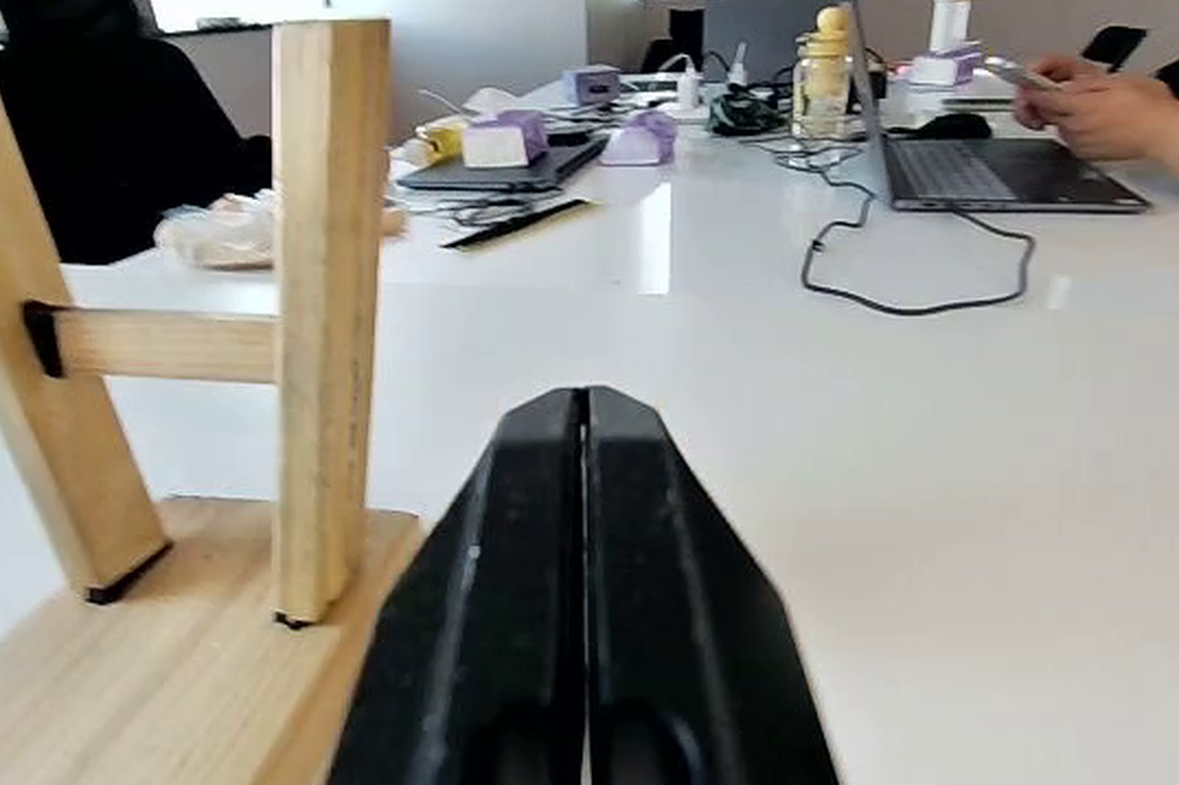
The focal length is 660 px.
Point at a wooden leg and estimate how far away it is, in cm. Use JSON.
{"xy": [329, 64], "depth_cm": 19.1}
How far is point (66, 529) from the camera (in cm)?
25.3
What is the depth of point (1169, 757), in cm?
21.6
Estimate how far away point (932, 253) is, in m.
0.611
